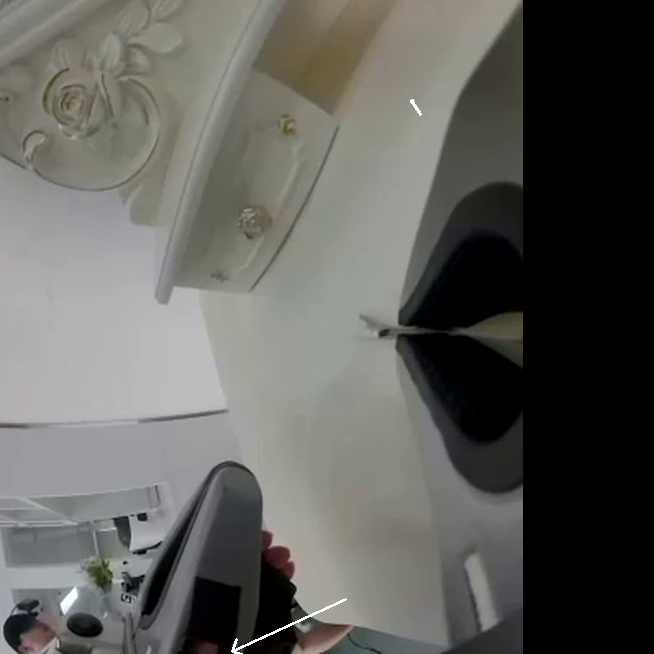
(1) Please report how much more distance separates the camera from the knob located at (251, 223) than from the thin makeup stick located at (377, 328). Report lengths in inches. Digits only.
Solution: 1.8
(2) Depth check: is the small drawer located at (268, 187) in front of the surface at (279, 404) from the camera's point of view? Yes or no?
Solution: yes
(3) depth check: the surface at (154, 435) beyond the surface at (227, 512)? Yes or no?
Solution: yes
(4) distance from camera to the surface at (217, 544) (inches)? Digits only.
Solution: 2.9
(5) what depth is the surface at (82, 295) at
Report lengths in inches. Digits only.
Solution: 14.9
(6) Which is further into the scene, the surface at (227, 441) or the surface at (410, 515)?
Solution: surface at (227, 441)
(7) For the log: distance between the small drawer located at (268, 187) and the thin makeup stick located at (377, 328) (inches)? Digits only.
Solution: 4.7
